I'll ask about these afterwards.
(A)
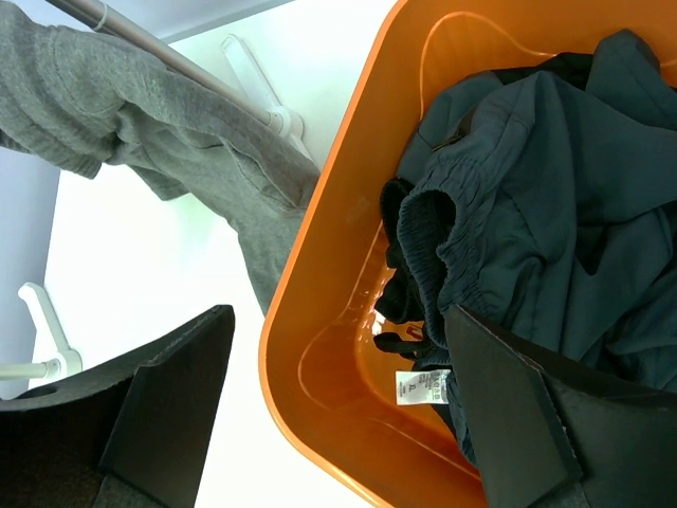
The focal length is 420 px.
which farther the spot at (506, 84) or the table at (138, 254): the table at (138, 254)
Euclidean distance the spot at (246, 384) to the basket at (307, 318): 21.8cm
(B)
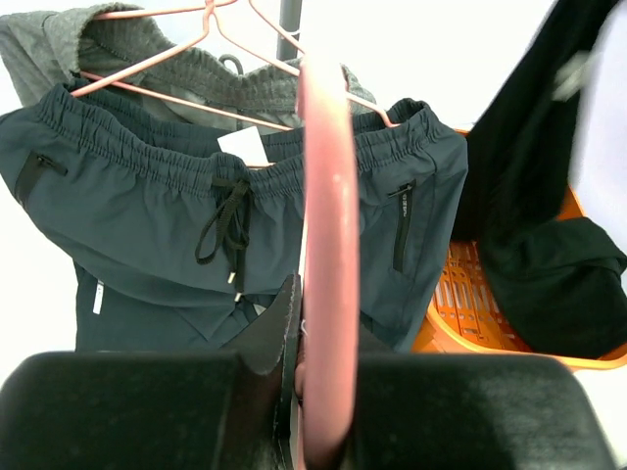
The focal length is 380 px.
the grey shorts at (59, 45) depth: 29.2cm
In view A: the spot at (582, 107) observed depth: 29.2cm
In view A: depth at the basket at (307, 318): 35.5cm
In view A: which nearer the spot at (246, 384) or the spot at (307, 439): the spot at (307, 439)
